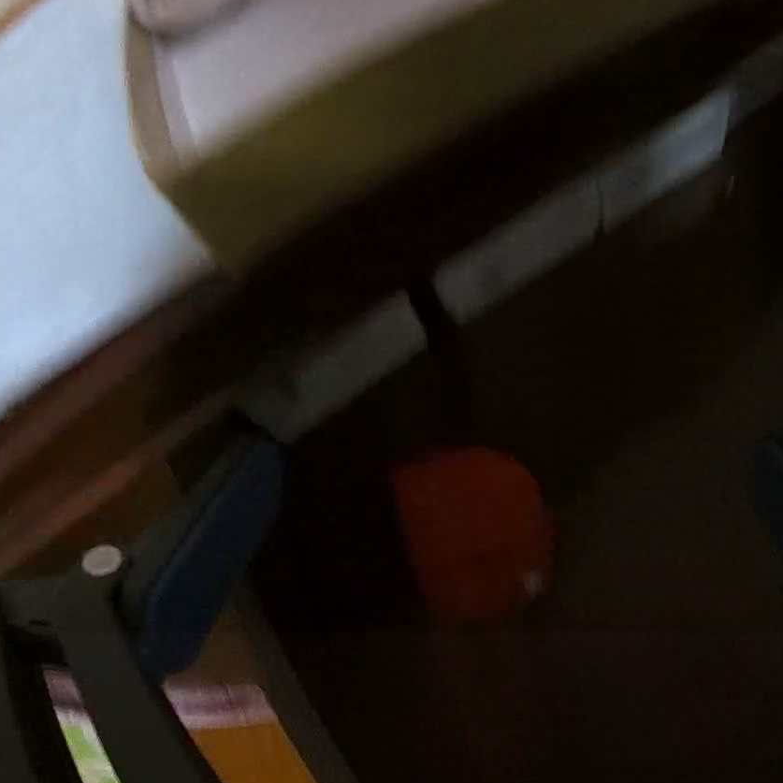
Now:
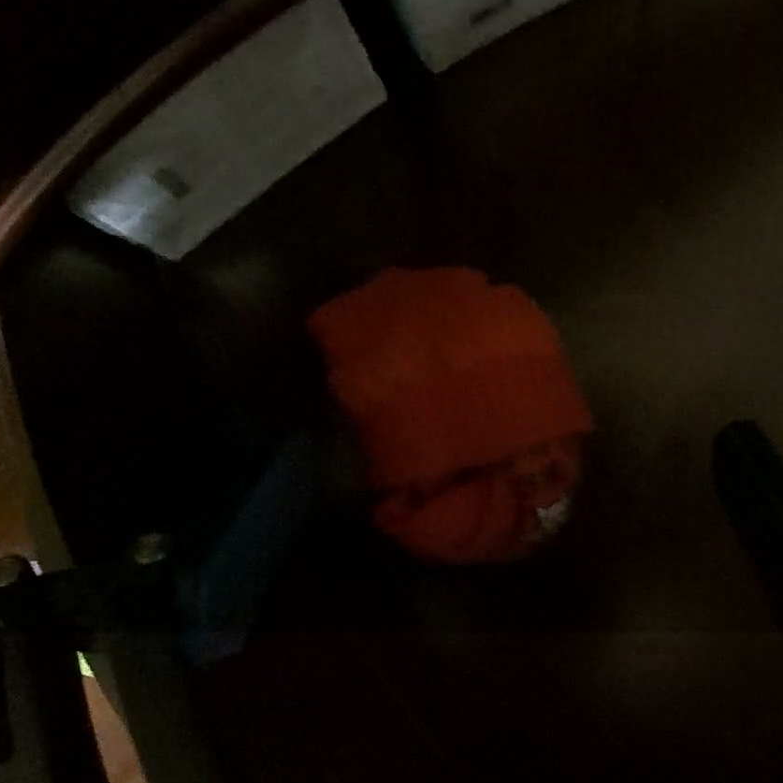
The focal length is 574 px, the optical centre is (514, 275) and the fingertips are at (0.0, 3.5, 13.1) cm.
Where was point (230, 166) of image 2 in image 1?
[328, 385]
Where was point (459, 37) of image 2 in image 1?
[474, 302]
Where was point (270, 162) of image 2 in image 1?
[353, 384]
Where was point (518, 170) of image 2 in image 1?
[517, 390]
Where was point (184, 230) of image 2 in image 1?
[301, 434]
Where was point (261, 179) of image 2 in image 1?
[346, 394]
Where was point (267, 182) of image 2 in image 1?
[350, 396]
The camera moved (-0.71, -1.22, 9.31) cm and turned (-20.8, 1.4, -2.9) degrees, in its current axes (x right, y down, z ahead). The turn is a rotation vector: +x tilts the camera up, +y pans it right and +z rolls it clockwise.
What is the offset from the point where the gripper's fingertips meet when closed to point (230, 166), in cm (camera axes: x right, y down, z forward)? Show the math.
Match in image 1: (328, 385)
Lens distortion: too large to triangulate
Depth by eye ≈ 14.2 cm
Right of the camera ≈ -7.8 cm
Down from the camera ≈ -3.0 cm
Offset = (right, down, depth) − fingertips = (-7.8, -3.0, 14.2) − (0.0, 3.5, 13.1) = (-7.8, -6.5, 1.1) cm
Between the fingers? no
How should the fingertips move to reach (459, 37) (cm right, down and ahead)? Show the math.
Match in image 1: (474, 302)
Lens distortion: too large to triangulate
Depth by eye ≈ 16.3 cm
Right of the camera ≈ -1.7 cm
Down from the camera ≈ -7.2 cm
Offset = (right, down, depth) − fingertips = (-1.7, -7.2, 16.3) − (0.0, 3.5, 13.1) = (-1.7, -10.7, 3.2) cm
Between the fingers? no
